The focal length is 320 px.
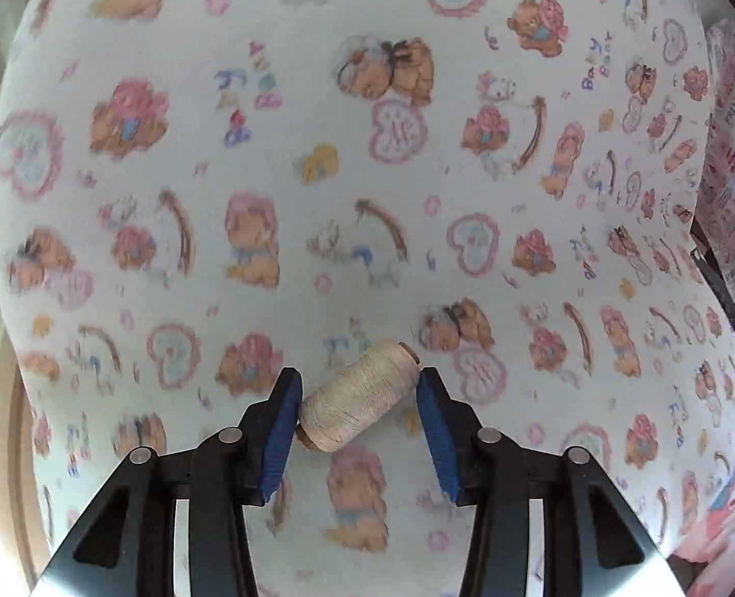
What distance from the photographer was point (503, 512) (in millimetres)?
52

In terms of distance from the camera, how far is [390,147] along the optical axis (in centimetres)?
11.7

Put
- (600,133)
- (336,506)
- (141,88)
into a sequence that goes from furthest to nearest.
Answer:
1. (600,133)
2. (336,506)
3. (141,88)

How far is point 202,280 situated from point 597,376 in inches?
8.20

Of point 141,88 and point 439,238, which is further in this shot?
point 439,238

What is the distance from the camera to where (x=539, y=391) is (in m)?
0.131

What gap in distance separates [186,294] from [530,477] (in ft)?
0.515

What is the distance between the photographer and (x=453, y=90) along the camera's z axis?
0.102 m

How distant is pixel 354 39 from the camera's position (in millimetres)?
82

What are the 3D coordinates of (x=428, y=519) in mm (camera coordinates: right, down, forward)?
(26, 90, 104)

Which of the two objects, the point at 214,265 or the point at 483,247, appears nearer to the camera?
the point at 214,265

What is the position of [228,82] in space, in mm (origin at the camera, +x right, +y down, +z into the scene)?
(-48, -76, 83)

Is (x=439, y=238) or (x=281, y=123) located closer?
(x=281, y=123)

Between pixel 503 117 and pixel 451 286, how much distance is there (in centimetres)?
8.9

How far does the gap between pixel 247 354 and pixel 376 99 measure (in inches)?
4.90

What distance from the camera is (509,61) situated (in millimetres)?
93

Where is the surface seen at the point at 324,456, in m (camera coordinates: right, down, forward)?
(-0.017, 0.066, 0.118)

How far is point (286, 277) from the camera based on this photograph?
14.5cm

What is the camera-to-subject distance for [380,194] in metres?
0.132

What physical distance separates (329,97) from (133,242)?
0.104m

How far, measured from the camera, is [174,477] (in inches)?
2.45

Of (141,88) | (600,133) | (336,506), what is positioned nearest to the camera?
(141,88)
